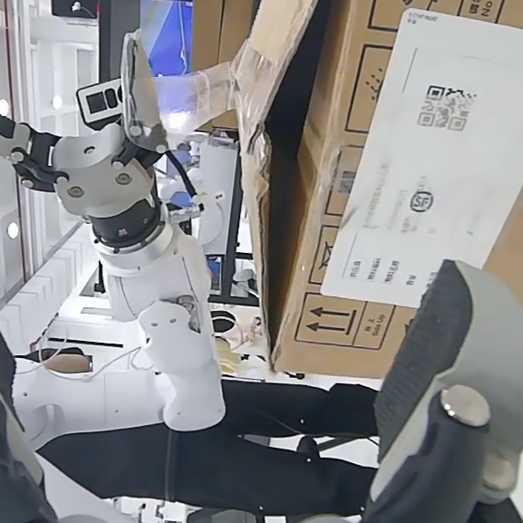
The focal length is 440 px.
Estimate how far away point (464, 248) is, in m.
0.217
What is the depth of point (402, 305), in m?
0.233
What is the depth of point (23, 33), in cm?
541.7
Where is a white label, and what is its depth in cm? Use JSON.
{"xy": [470, 99], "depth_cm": 18.3}
